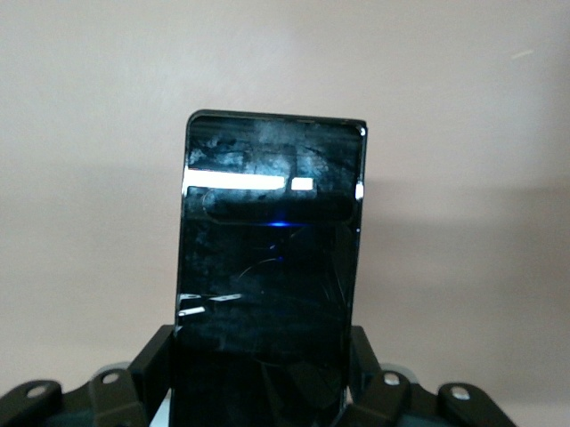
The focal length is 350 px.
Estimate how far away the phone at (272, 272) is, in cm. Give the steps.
Physical span: about 7.1 cm
Edges: (179, 267), (355, 278)
Span in the image = sqrt((355 - 179)^2 + (278 - 267)^2) = 176 px
Depth = focal length * physical span / span in the image = 350 * 7.1 / 176 = 14.1 cm
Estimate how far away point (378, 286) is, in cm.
32.1
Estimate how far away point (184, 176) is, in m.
0.138
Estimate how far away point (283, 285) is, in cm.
13.8
